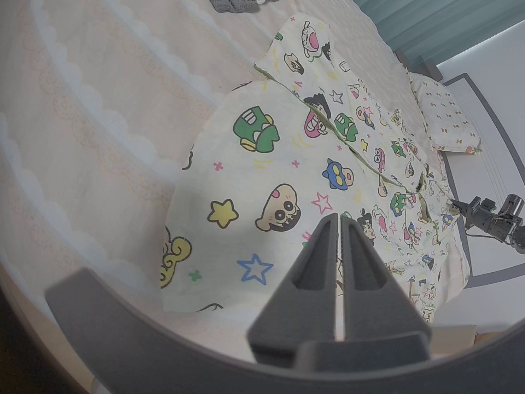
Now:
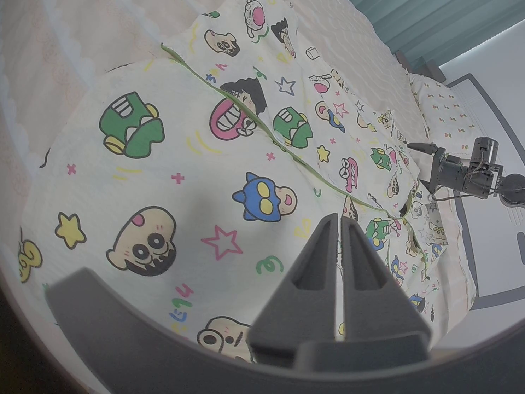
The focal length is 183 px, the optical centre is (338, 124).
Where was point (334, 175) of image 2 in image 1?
[371, 160]
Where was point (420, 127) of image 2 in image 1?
[420, 122]
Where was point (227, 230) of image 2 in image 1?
[323, 195]
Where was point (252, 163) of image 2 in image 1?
[329, 152]
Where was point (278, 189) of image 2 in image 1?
[343, 169]
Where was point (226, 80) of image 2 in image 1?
[305, 95]
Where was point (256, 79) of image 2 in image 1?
[322, 94]
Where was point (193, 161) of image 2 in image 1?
[300, 152]
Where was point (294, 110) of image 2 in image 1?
[345, 115]
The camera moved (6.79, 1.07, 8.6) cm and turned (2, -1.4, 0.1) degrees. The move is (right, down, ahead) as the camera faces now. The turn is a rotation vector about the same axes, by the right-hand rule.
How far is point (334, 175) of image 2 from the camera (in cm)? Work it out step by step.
Same point in image 1: (371, 160)
Lens distortion: small
With the camera's turn undone = (371, 160) rotated by (-2, 1.4, -0.1) degrees = (376, 167)
Shift in x = 376 - 334 = 42 px
Pixels from centre = 376 - 338 = 38 px
Depth = (focal length × move right - pixels from centre × move ahead) / shift = (183 × 6.79 - 38 × 8.6) / 42 = (1242.57 - 326.8) / 42 = 915.77 / 42 = 21.8 cm
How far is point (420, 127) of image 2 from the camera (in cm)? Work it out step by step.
Same point in image 1: (420, 122)
Lens distortion: small
With the camera's turn undone = (420, 122) rotated by (-2, 1.4, -0.1) degrees = (425, 128)
Shift in x = 425 - 420 = 5 px, too small to triangulate
Depth by eye ≈ 80.3 cm
